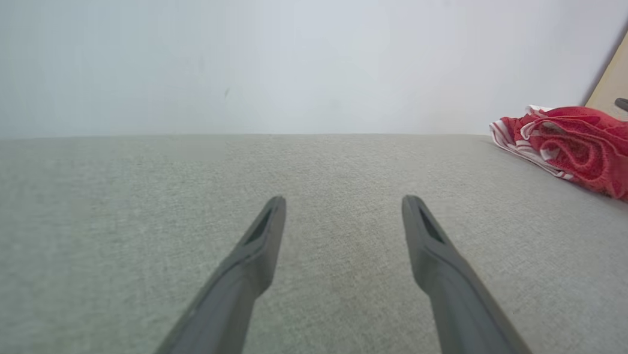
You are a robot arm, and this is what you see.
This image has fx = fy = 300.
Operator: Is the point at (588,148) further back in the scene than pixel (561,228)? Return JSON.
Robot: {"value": true}
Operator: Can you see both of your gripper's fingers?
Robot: Yes, both are visible.
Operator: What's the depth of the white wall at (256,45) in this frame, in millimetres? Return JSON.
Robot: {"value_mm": 396}
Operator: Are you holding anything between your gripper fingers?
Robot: No, nothing is held.
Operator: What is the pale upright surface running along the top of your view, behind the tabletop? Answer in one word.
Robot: Wall
